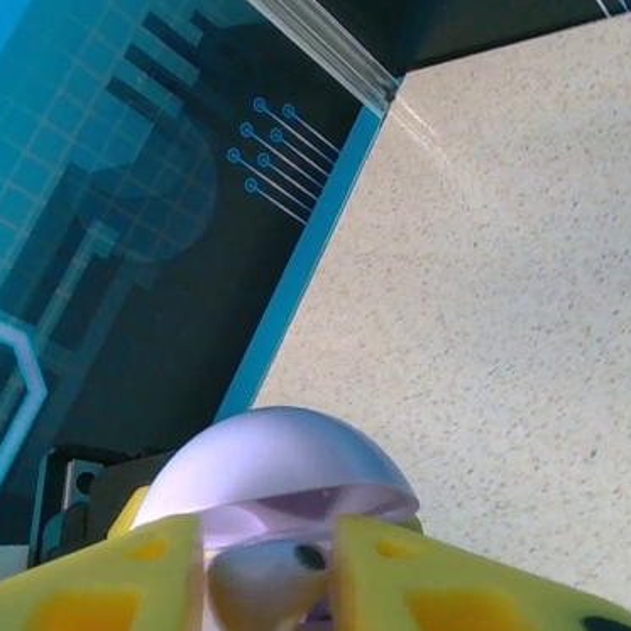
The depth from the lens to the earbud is 9 cm.
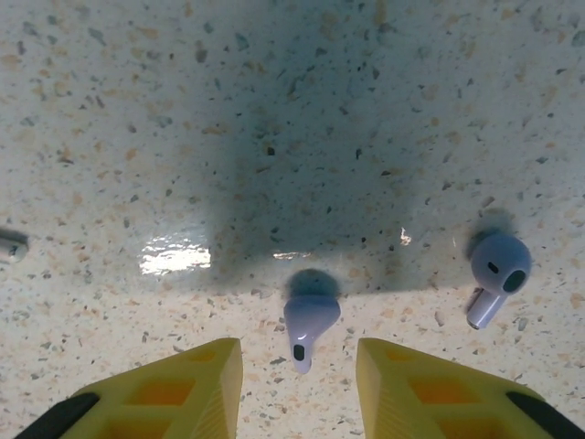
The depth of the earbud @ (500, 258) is 9 cm.
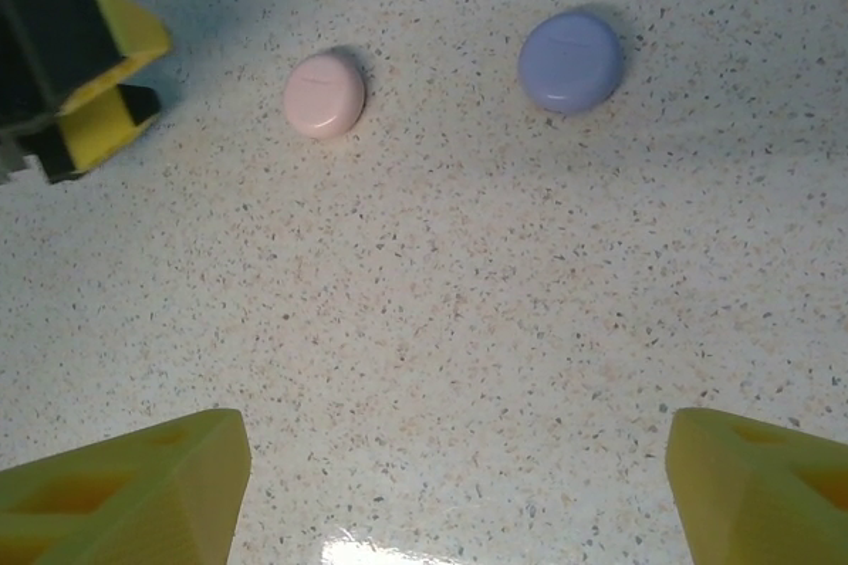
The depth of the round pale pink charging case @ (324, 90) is 31 cm.
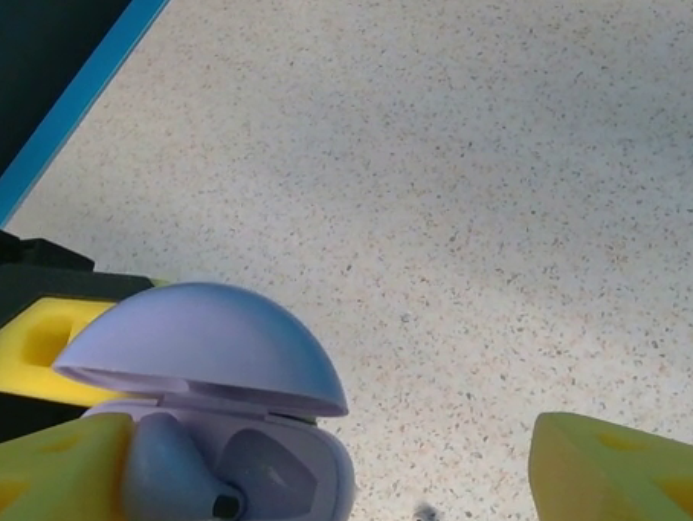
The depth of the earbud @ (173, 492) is 9 cm.
